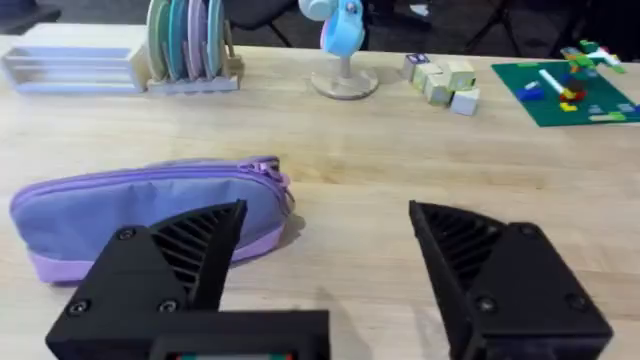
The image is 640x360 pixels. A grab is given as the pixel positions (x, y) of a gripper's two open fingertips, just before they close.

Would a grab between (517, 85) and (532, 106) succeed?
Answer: Yes

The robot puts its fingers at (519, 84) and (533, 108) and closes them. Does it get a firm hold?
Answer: Yes

